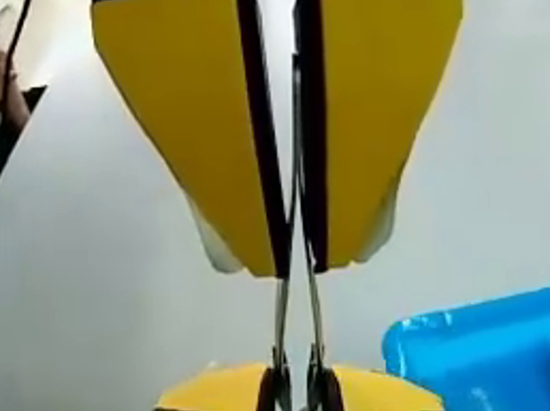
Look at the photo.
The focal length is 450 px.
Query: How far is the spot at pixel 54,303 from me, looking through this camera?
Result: It's 24.1 centimetres away.
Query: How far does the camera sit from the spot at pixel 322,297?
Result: Roughly 24.8 centimetres from the viewpoint.
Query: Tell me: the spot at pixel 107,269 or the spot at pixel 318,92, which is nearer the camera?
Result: The spot at pixel 318,92 is nearer.
